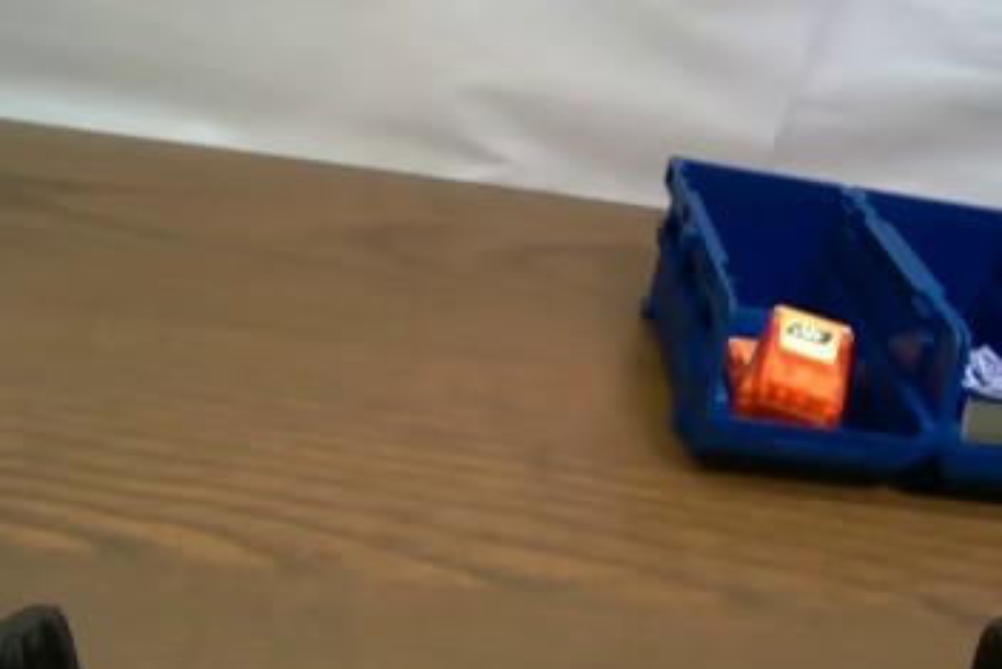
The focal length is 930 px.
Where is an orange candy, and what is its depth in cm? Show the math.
Position in the image: (792, 388)
Opposite edges: (753, 359), (848, 376)
Span in the image = sqrt((848 - 753)**2 + (376 - 359)**2) = 97 px
Physical span ~ 4.0 cm
Depth = focal length * physical span / span in the image = 930 * 4.0 / 97 = 38.4 cm
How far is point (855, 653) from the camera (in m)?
0.323
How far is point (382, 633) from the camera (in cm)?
30.0
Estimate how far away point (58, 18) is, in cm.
55.1
